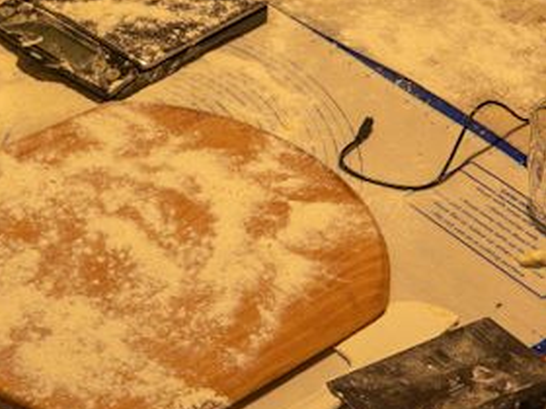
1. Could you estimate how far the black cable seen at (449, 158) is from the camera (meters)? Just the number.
1.58
